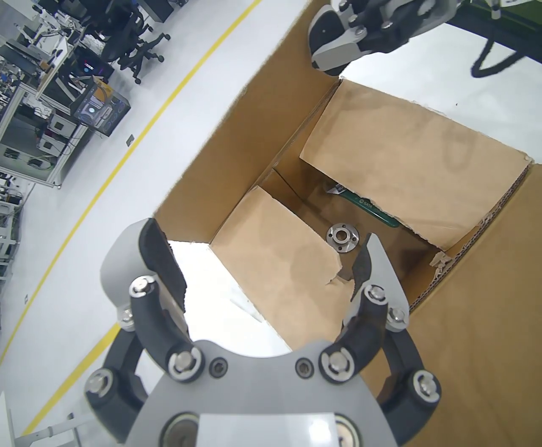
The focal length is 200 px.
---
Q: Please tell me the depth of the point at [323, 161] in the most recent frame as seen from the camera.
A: 29.5 centimetres
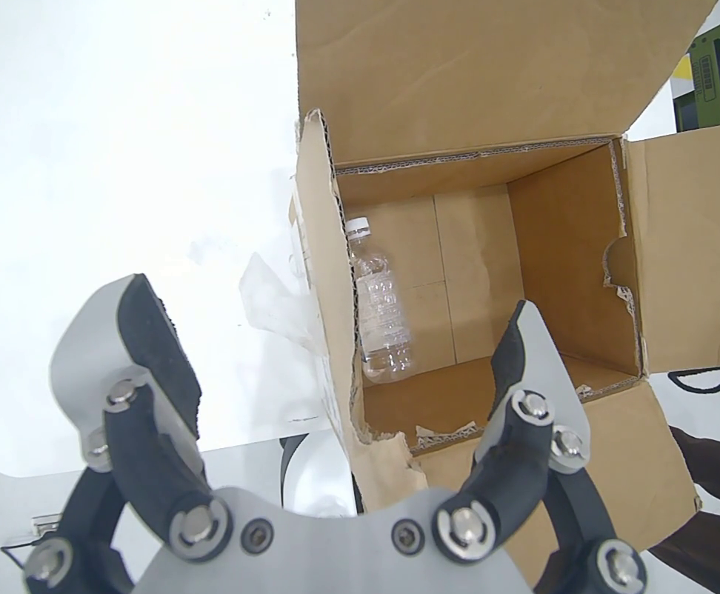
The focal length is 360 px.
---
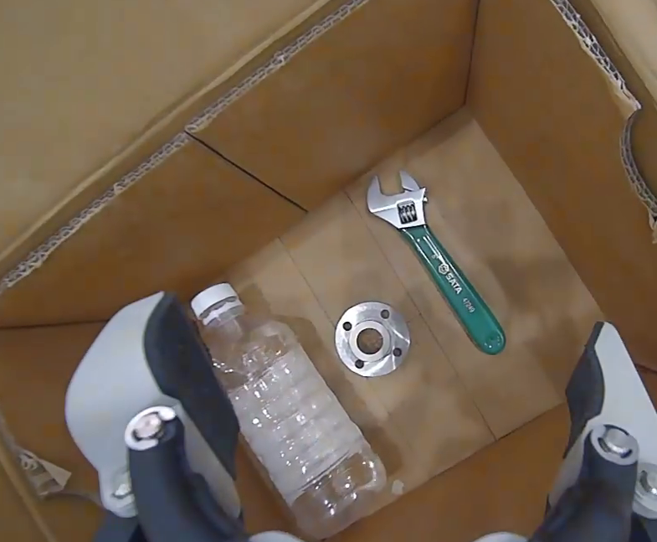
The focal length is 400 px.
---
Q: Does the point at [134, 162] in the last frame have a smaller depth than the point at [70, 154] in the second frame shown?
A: yes
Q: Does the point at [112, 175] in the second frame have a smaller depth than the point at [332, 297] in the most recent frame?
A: no
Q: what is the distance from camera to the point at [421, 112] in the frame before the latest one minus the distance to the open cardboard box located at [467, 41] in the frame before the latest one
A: 3.6 centimetres
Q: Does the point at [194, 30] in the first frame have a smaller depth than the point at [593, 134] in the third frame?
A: no
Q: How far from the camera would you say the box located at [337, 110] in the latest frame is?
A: 22.0 centimetres
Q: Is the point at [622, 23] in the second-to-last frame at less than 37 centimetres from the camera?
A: yes
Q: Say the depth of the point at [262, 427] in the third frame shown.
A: 30.7 centimetres
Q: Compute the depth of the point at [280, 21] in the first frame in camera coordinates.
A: 153.4 centimetres
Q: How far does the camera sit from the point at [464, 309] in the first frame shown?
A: 15.1 centimetres
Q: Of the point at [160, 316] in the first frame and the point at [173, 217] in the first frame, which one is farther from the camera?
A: the point at [173, 217] in the first frame
